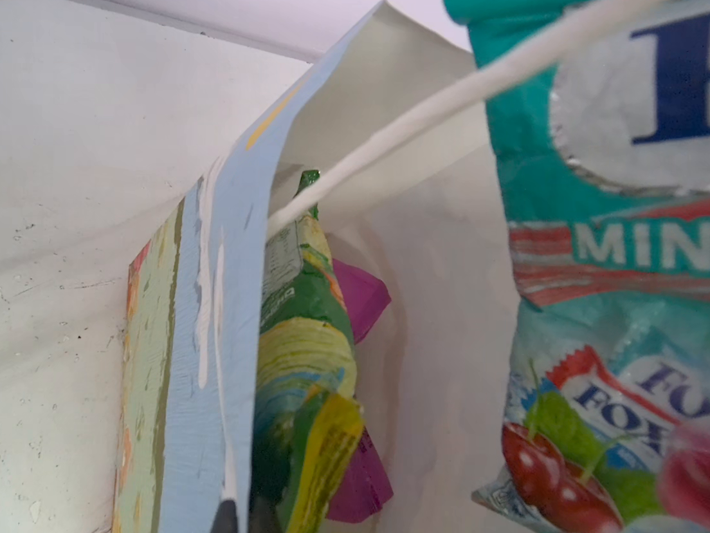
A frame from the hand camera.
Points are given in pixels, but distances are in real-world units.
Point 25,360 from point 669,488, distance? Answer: 33.0 cm
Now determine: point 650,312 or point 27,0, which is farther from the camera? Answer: point 27,0
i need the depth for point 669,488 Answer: 11.8 cm
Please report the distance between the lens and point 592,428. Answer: 13.0 cm
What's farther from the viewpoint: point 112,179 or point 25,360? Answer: point 112,179
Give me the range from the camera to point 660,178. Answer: 10.1 cm
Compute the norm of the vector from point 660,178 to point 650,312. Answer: 3.1 cm
